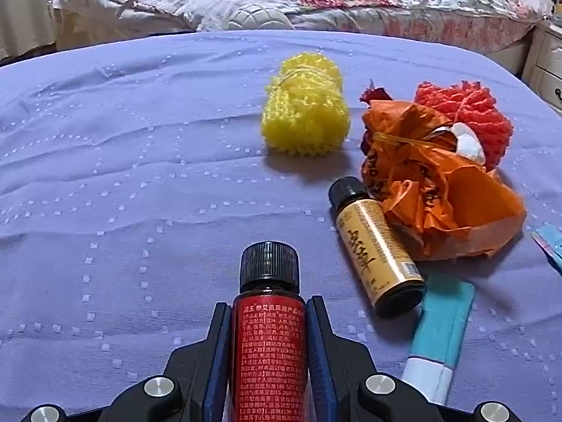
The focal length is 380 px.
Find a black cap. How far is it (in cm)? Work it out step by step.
Location: (267, 263)
Opposite edges: (241, 265), (298, 267)
Size in pixels = √((298 - 241)² + (267 - 265)²) = 57 px
Physical size ≈ 1.8 cm
Depth = focal length × physical size / size in pixels = 380 × 1.8 / 57 = 12.0 cm
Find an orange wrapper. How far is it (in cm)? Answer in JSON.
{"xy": [453, 210], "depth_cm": 15.7}
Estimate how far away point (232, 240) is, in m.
0.180
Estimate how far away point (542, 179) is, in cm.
22.4
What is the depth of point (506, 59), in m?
1.265
